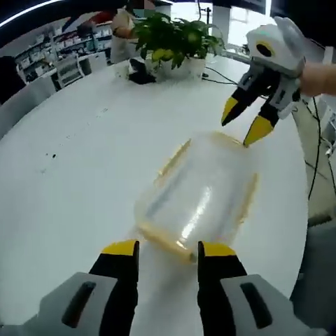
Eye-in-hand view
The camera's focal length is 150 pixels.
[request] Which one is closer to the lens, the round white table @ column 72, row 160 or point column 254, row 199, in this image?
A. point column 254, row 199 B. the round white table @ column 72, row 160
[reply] A
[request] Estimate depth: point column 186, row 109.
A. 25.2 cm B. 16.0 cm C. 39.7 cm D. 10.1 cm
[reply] C
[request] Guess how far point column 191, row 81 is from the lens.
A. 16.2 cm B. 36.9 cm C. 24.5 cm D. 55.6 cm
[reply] D
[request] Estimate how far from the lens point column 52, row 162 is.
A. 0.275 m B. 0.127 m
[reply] A
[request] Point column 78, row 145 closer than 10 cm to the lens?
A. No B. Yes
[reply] A
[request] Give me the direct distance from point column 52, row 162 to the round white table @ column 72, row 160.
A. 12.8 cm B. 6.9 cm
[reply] B
